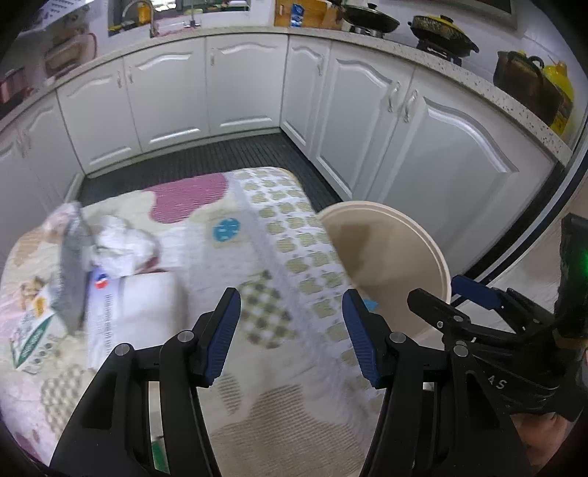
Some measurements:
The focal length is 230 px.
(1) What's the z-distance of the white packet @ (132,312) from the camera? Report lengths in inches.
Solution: The white packet @ (132,312) sits about 5.9 in away.
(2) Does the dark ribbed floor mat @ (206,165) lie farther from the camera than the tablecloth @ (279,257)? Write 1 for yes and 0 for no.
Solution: 1
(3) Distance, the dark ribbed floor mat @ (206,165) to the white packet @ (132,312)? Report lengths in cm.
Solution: That's roughly 115.8 cm.
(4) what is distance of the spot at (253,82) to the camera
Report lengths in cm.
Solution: 108.0 cm.
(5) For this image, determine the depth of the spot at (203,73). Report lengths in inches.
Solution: About 36.1 in from the camera.
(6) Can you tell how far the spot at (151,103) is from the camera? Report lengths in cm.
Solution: Close to 90.8 cm.
